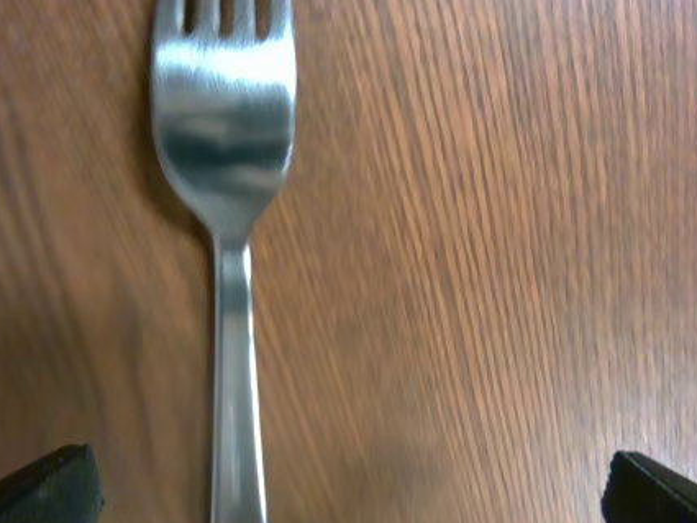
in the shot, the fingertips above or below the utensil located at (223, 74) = Below
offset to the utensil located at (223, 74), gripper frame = Left: 3 cm, up: 6 cm and forward: 4 cm
